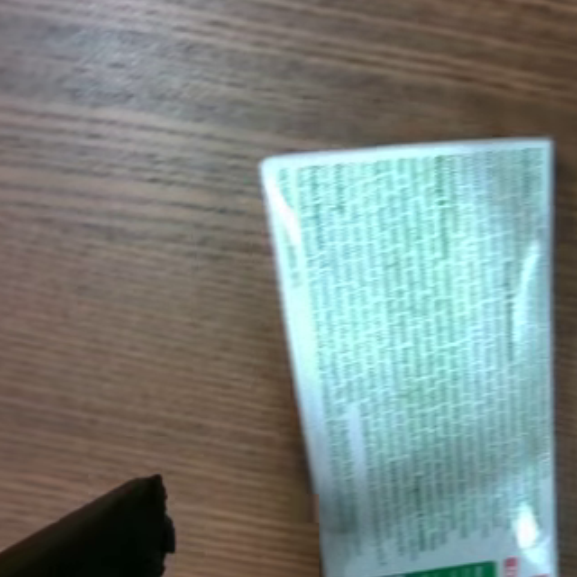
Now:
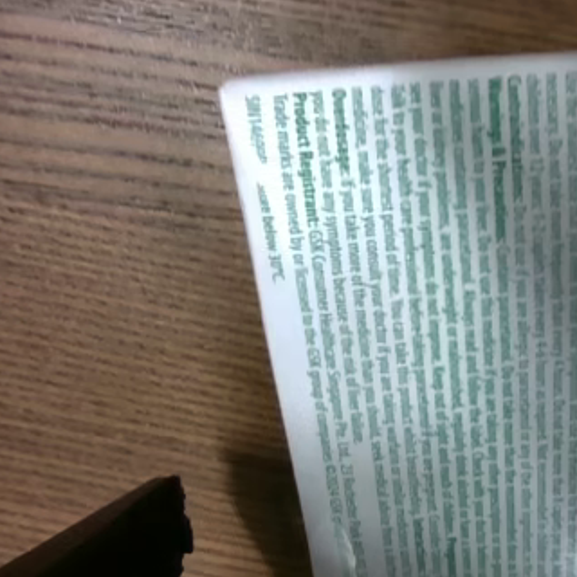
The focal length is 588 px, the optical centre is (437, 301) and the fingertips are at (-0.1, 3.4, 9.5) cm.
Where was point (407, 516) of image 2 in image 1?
[386, 459]
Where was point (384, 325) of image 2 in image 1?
[369, 318]
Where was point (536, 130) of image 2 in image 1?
[467, 189]
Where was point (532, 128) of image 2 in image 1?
[464, 187]
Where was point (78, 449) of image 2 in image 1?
[125, 435]
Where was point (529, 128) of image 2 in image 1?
[462, 187]
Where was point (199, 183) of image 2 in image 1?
[230, 225]
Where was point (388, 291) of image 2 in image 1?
[371, 295]
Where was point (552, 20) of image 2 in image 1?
[481, 112]
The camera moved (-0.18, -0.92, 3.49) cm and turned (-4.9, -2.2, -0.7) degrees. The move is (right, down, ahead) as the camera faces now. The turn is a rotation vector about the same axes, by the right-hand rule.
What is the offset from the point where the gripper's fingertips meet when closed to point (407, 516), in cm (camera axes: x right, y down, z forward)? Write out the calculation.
In image 1: (386, 459)
Lens distortion: small
Corrected for the turn = (386, 459) rotated by (4.9, 2.2, 0.7) degrees = (408, 405)
Shift in y = 405 - 516 = -111 px
Pixels from centre = 405 - 301 = 104 px
Depth = (focal length × move down - pixels from centre × move ahead) / shift = (588 × (-0.92) - 104 × 3.49) / (-111) = (-540.96 - 362.96) / (-111) = -903.92 / (-111) = 8.1 cm
Right of the camera = (x - centre x) × depth / focal length = (407 - 437) × 8.1 / 588 = -0.4 cm
Down from the camera = (y - centre y) × depth / focal length = (516 - 301) × 8.1 / 588 = 3.0 cm
Offset = (right, down, depth) - fingertips = (-0.4, 3.0, 8.1) - (-0.1, 3.4, 9.5) = (-0.3, -0.4, -1.4) cm
Is that point where the fingertips would close? yes
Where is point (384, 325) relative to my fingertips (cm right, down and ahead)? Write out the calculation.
In image 1: (369, 318)
Lens distortion: small
Corrected for the turn = (369, 318) rotated by (4.9, 2.2, 0.7) degrees = (392, 267)
Shift in y = 267 - 325 = -58 px
Pixels from centre = 267 - 301 = -34 px
Depth = (focal length × move down - pixels from centre × move ahead) / shift = (588 × (-0.92) - (-34) × 3.49) / (-58) = (-540.96 - (-118.66)) / (-58) = -422.3 / (-58) = 7.3 cm
Right of the camera = (x - centre x) × depth / focal length = (384 - 437) × 7.3 / 588 = -0.7 cm
Down from the camera = (y - centre y) × depth / focal length = (325 - 301) × 7.3 / 588 = 0.3 cm
Offset = (right, down, depth) - fingertips = (-0.7, 0.3, 7.3) - (-0.1, 3.4, 9.5) = (-0.6, -3.1, -2.2) cm
Is that point where the fingertips would close? no
